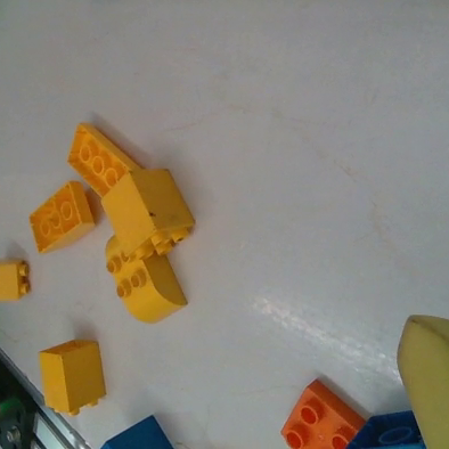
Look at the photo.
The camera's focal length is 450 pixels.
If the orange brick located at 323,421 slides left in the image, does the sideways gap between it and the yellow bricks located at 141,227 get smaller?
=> yes
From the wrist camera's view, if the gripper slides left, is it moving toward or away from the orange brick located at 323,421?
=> away from
